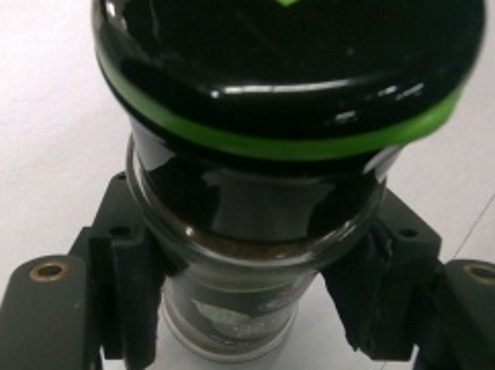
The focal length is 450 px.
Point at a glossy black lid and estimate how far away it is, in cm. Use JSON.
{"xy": [264, 72], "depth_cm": 3.6}
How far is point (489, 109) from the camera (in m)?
0.180
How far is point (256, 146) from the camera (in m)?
0.038
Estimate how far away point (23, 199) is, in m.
0.156
